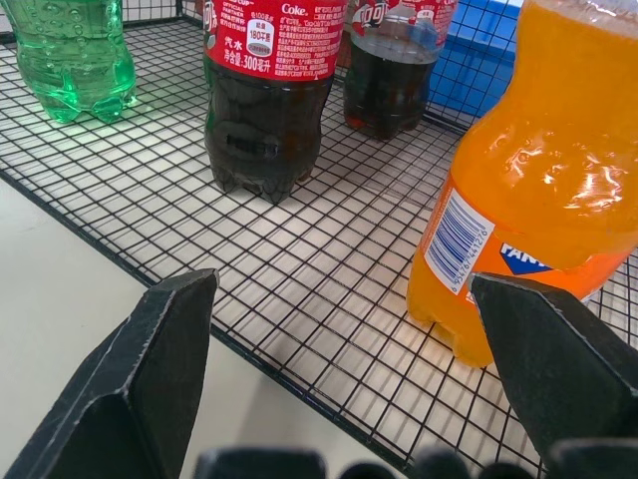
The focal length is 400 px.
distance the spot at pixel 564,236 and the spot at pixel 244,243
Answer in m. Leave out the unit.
0.130
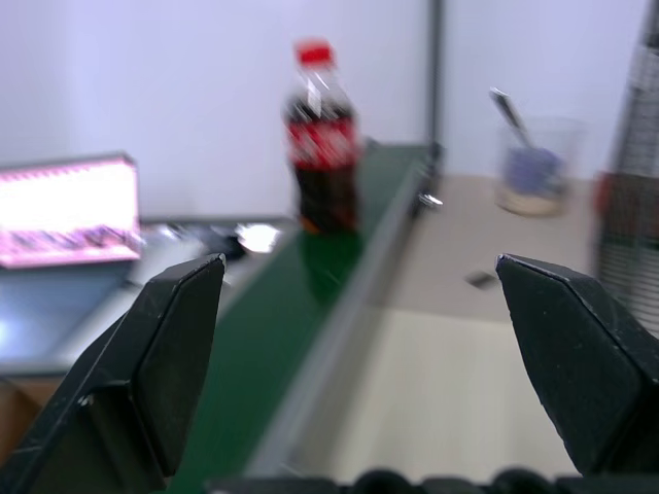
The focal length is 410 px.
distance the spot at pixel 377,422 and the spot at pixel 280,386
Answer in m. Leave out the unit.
0.091
